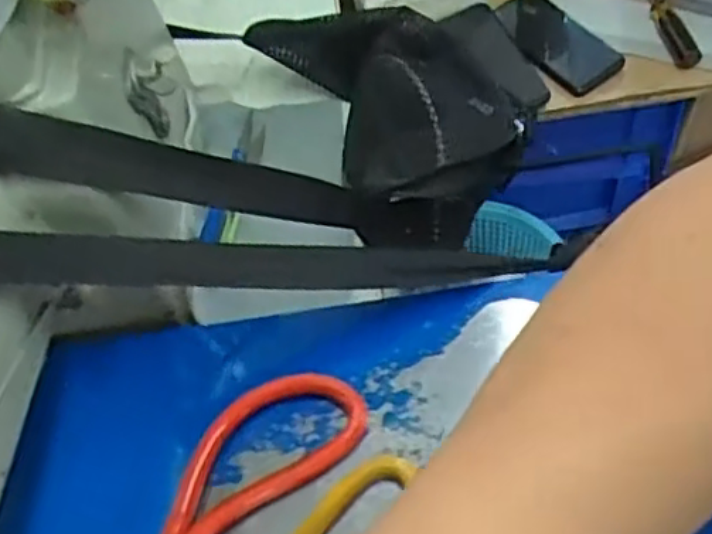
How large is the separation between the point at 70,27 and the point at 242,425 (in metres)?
0.196

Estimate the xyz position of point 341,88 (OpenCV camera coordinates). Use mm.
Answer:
(-9, -120, 542)

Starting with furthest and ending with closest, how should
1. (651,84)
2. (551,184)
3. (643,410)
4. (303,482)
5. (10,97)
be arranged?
1. (551,184)
2. (651,84)
3. (303,482)
4. (10,97)
5. (643,410)

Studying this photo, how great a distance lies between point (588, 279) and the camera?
24.4 centimetres

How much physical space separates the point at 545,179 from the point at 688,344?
838mm

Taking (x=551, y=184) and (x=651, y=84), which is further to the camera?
(x=551, y=184)

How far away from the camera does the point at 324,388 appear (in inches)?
15.66

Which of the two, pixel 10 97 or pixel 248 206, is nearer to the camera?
pixel 10 97

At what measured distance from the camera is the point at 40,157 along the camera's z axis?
0.354m

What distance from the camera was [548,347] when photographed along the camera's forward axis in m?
0.239

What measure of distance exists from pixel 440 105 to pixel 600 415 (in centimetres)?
28.4

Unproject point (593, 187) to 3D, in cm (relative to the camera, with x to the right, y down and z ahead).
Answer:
(31.8, -10.5, 104.8)

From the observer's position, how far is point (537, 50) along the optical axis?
3.580 ft

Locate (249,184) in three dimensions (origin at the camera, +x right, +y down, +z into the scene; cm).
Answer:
(-5.0, -4.0, 40.0)

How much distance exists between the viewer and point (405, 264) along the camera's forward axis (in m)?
0.398

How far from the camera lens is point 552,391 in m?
0.231

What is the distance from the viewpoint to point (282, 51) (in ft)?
1.795

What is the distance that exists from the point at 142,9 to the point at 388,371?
9.89 inches

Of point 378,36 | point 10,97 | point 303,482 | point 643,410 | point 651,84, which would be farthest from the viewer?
point 651,84

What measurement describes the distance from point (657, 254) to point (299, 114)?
0.364 metres

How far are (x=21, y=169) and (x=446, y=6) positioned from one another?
2.238ft

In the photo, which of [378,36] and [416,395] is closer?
[416,395]

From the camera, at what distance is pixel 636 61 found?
0.856 metres
